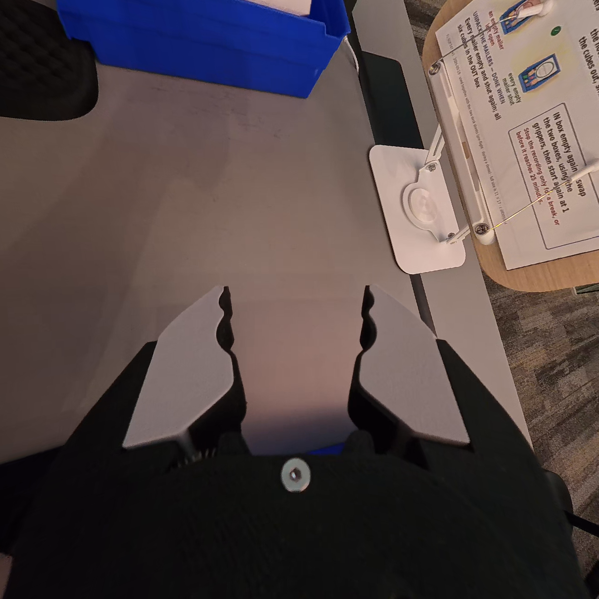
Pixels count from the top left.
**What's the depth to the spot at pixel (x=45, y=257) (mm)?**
About 239 mm

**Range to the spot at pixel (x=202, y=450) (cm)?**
About 6.7 cm

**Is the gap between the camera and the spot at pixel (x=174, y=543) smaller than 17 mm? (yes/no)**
No

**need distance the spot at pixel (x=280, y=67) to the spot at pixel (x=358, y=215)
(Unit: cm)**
About 21.6 cm

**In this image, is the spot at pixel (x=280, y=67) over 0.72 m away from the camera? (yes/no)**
No

